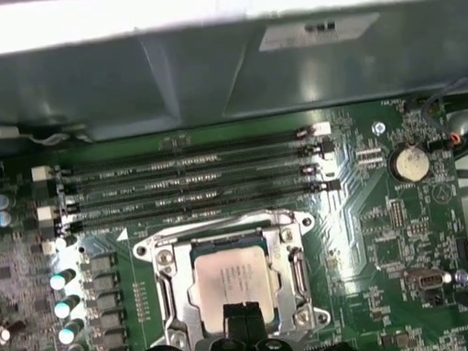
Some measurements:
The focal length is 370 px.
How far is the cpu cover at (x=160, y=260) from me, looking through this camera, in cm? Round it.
It's roughly 20 cm from the lens.

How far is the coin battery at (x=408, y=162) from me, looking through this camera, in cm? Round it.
It's roughly 21 cm from the lens.

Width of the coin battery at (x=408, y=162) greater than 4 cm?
Nope

